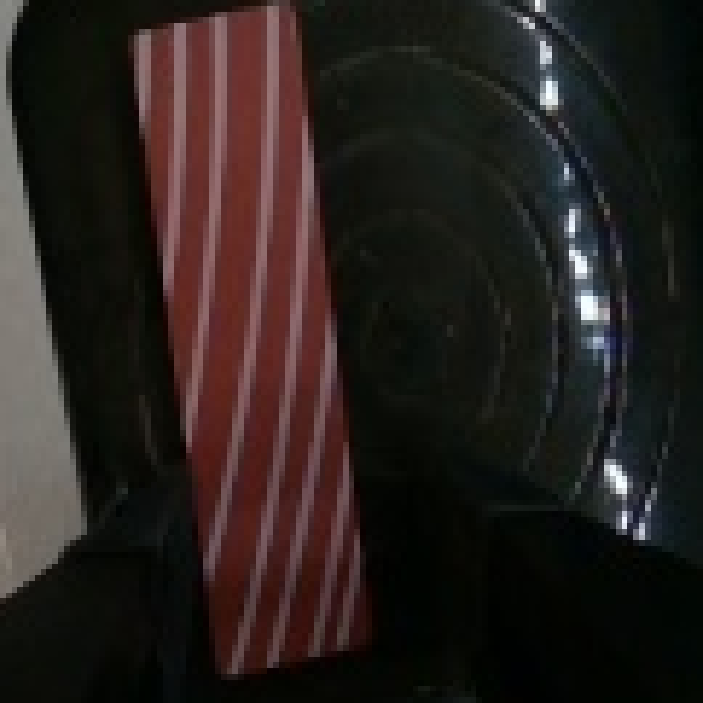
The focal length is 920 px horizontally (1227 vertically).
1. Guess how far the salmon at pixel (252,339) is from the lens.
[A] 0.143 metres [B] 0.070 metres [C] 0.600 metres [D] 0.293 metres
[A]
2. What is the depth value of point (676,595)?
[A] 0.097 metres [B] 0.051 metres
[A]
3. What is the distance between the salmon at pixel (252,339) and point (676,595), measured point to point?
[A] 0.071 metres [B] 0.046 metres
[A]
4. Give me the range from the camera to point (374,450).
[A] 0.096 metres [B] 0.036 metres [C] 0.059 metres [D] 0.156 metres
[D]
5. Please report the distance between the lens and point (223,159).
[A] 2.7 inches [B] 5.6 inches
[B]
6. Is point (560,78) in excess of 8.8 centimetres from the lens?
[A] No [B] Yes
[B]
